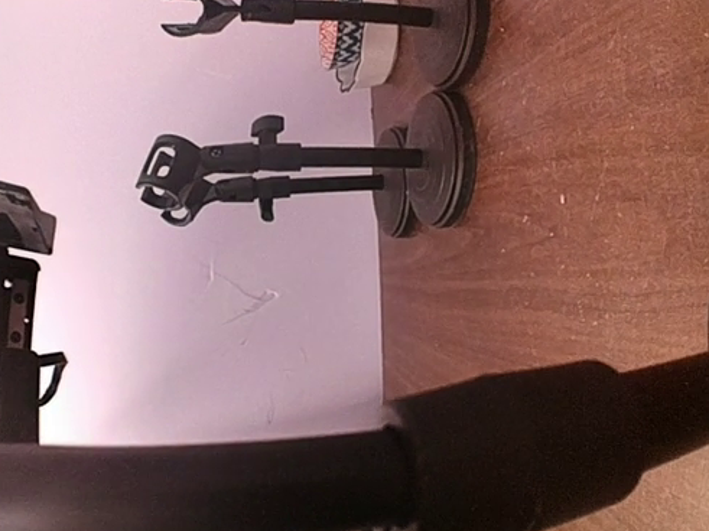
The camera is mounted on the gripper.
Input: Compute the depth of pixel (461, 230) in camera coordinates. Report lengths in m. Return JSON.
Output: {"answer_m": 0.372}
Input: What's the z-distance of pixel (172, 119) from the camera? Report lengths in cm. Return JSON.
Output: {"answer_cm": 60.3}
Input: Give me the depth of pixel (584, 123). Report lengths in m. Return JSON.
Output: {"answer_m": 0.220}
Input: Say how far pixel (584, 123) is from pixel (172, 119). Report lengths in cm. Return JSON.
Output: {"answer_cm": 53.7}
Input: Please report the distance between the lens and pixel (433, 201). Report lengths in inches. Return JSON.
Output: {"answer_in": 14.8}
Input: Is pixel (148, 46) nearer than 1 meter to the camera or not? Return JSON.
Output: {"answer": true}
